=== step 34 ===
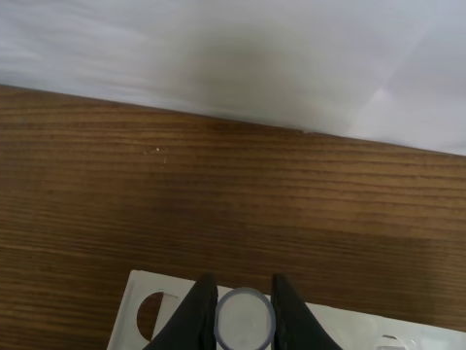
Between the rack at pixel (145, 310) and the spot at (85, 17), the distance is 186 mm.
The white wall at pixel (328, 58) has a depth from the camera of 197 mm.
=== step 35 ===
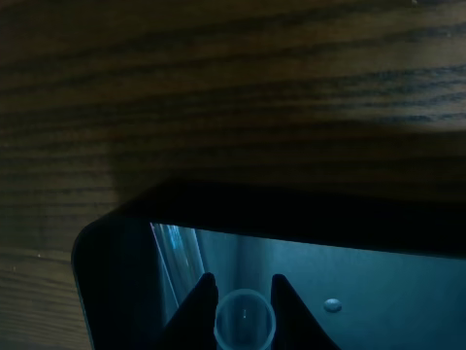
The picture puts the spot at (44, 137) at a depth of 132 mm.
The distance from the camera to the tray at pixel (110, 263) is 111 mm.
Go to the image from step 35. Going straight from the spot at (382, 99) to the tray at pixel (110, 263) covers 109 mm.
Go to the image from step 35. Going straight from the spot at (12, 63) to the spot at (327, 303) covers 163 mm.
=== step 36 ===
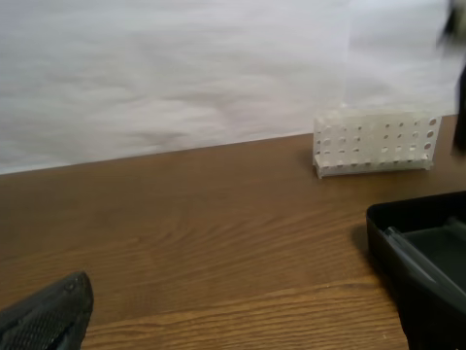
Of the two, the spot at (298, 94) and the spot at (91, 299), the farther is the spot at (298, 94).
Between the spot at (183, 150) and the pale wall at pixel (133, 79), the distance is 162 mm.
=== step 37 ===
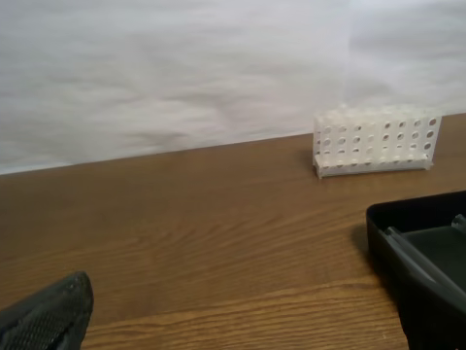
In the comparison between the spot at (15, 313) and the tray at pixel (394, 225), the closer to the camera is the spot at (15, 313).
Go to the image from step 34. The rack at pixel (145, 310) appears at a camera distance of 199 mm.
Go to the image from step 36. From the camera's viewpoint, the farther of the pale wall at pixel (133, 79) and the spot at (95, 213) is the pale wall at pixel (133, 79).
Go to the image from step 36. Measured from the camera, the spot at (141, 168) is 586 mm away.
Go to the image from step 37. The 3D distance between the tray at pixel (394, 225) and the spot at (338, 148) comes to 155 mm.
